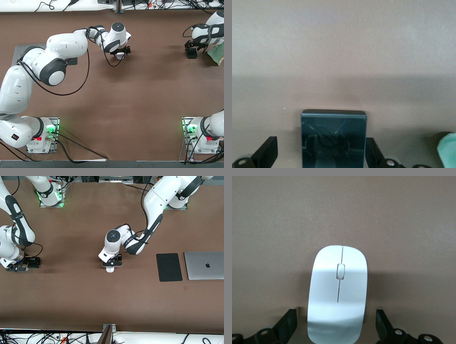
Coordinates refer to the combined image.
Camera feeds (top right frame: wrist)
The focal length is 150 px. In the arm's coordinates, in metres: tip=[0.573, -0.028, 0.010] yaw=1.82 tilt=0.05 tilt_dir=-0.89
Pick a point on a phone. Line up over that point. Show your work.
Phone: pixel (333, 141)
Going straight down, the gripper lands at: (322, 140)
Offset right in the picture ≈ 0.012 m
Offset up in the picture ≈ -0.001 m
Picture right, in the arm's axes = (cos(yaw), sin(yaw)) = (cos(1.82), sin(1.82)) = (-0.247, 0.969)
Picture up, in the arm's axes = (-sin(yaw), cos(yaw)) = (-0.969, -0.247)
Move = offset right × picture right + offset up × picture up = 0.012 × (-0.247, 0.969) + (-0.001) × (-0.969, -0.247) = (-0.002, 0.012) m
New position = tip + move = (0.573, -0.028) + (-0.002, 0.012) = (0.571, -0.016) m
Distance to move = √((-0.002)² + 0.012²) = 0.012 m
Lined up before moving (within 0.02 m)? 0.012 < 0.02, so yes
